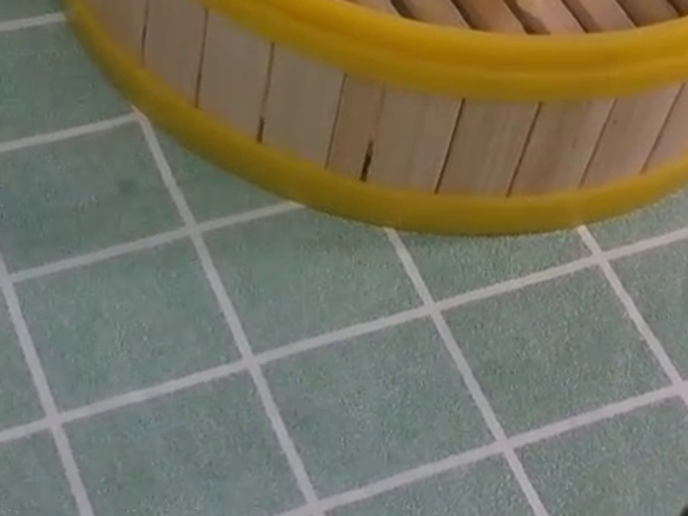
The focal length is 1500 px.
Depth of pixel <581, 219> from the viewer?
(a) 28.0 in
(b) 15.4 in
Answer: (b)
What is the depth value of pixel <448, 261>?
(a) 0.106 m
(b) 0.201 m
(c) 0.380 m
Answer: (c)
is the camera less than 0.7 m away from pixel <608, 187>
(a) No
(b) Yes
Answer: (b)
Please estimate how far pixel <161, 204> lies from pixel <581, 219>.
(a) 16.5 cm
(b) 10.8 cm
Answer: (b)
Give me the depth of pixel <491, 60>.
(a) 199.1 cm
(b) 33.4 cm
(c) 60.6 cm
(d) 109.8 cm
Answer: (b)
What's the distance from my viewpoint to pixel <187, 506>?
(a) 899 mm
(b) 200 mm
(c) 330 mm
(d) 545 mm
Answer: (c)
